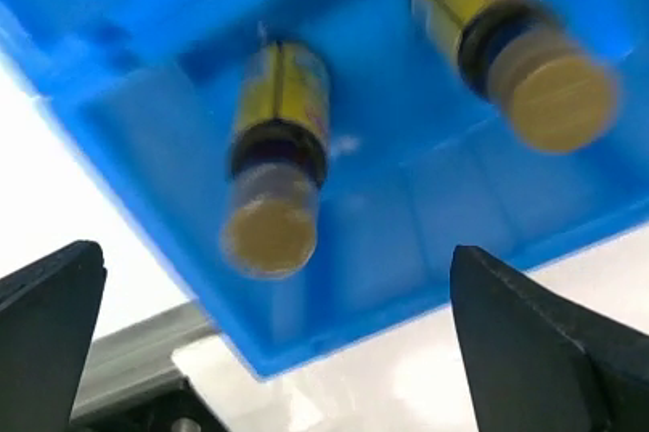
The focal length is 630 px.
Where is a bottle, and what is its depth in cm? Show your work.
Position in the image: (498, 36)
Endpoints: (471, 89), (550, 12)
Size in the image = √((550 − 471)² + (89 − 12)²) = 110 px
Real size ≈ 3.4 cm
Depth = focal length × real size / size in the image = 630 × 3.4 / 110 = 19.5 cm
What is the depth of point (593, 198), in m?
0.248
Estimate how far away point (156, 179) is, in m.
0.248
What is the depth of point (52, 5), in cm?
23.0
